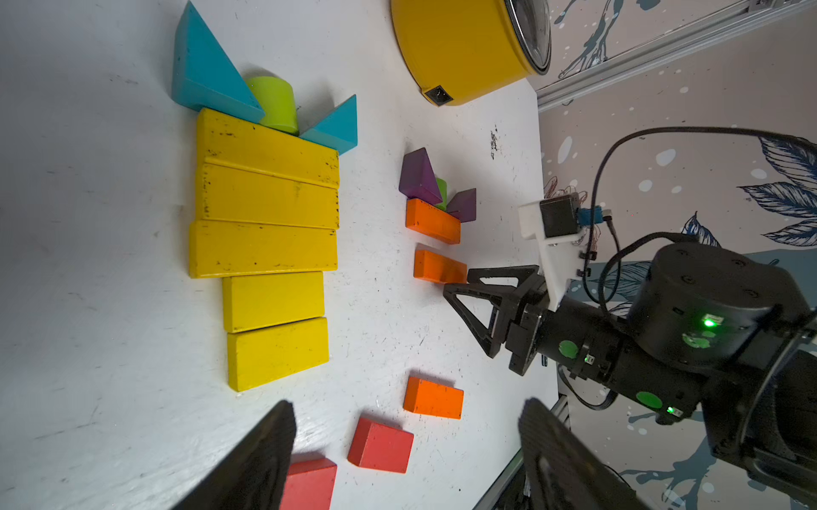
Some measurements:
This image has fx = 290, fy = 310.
in gripper-cam coordinates, is the green cylinder an up move or a down move?
Up.
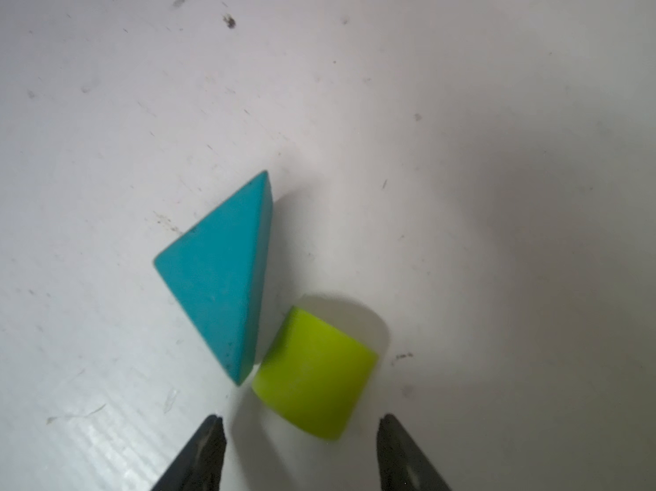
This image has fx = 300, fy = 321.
in gripper-cam coordinates, is the teal triangle @ (218,274) an up move or a down move?
Up.
